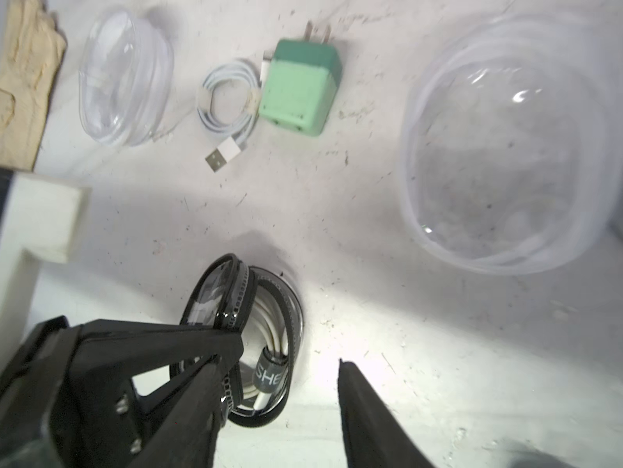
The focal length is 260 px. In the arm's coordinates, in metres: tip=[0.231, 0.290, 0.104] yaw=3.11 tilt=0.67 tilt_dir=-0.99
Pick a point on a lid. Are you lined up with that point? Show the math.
Lid: at (216, 283)
Spot straight below the gripper: (332, 319)
Gap right in the image ≈ -0.068 m
Gap up in the image ≈ 0.022 m
Image right, in the arm's axes = (cos(yaw), sin(yaw)) = (cos(3.11), sin(3.11)) = (-1.000, 0.032)
Image up, in the arm's axes = (-sin(yaw), cos(yaw)) = (-0.032, -1.000)
Move = gap right · image right + gap up · image up = -0.068 · (-1.000, 0.032) + 0.022 · (-0.032, -1.000) = (0.067, -0.024) m
Goal = tip + move = (0.231, 0.290) + (0.067, -0.024) = (0.298, 0.266) m
Distance to move = √(0.067² + (-0.024)²) = 0.071 m
Lined up (within 0.02 m)? 0.071 ≥ 0.02, so no
